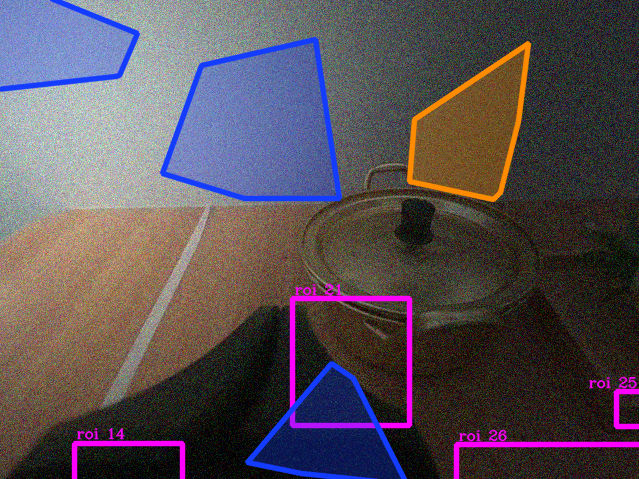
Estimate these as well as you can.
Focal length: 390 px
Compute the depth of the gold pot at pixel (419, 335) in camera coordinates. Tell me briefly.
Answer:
It's roughly 20.7cm from the lens.
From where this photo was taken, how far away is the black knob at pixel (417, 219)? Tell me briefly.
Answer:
It's 27.2cm away.
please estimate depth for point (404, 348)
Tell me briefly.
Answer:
24.5cm, roughly.
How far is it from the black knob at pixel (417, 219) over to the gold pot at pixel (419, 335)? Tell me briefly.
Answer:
Somewhere around 9.3cm.
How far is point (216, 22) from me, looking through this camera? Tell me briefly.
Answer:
Looks like 39.0cm.
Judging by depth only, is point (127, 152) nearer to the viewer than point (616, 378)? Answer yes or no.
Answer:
No
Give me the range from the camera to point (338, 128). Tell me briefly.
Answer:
Approximately 45.2cm.
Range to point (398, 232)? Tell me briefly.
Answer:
Depth: 28.5cm.
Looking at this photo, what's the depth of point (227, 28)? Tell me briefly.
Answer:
It's 39.3cm away.
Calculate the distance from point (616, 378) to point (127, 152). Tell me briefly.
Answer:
Roughly 52.1cm in a straight line.
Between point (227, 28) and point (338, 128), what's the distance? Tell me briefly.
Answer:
I'd say 15.6cm.
